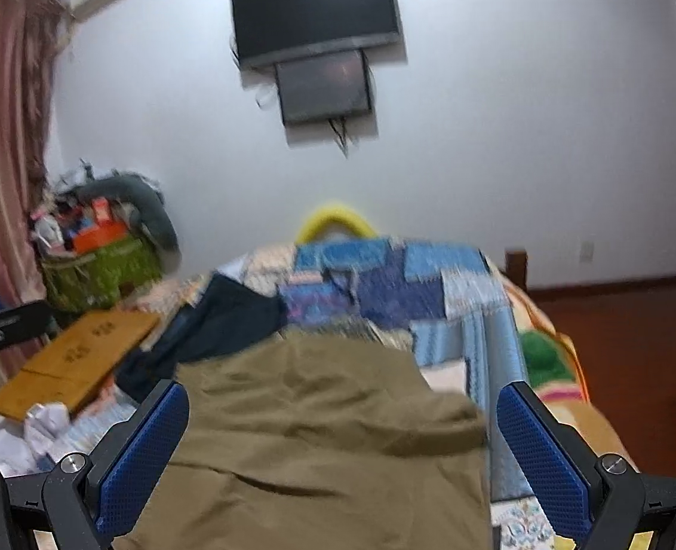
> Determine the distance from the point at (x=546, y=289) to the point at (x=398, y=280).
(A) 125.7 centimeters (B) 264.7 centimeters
(A) 125.7 centimeters
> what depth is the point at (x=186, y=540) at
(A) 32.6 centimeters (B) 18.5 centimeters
(B) 18.5 centimeters
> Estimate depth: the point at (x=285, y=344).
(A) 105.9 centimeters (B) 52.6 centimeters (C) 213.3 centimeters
(B) 52.6 centimeters
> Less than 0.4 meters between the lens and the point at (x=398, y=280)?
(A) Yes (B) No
(B) No
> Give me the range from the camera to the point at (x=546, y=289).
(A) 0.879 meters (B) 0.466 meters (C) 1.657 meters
(C) 1.657 meters
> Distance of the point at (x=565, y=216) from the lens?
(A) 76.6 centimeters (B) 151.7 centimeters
(B) 151.7 centimeters
